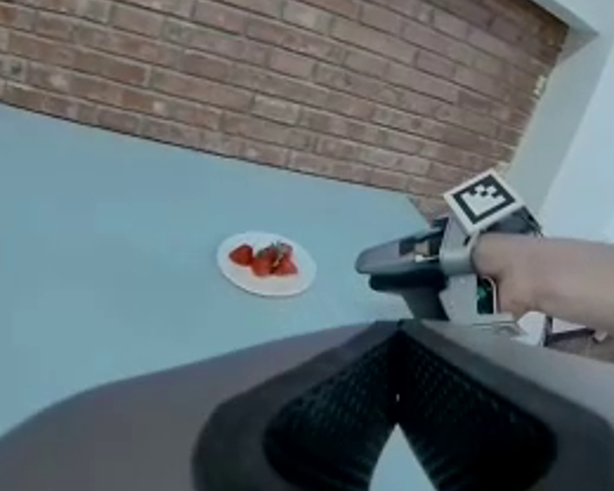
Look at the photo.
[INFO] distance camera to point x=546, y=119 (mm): 887
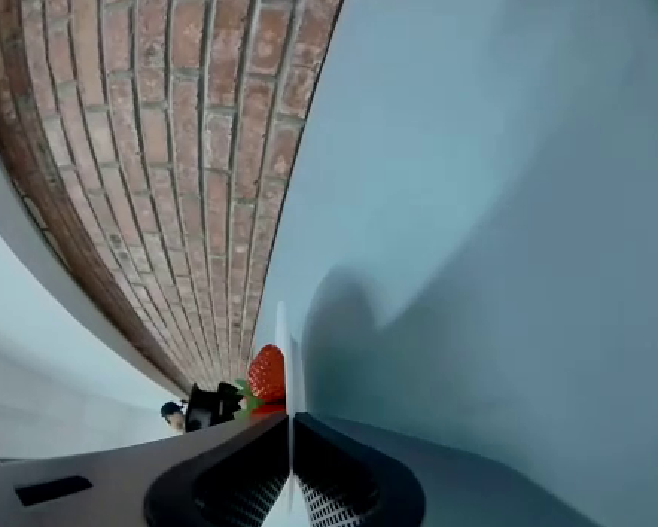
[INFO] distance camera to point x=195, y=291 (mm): 672
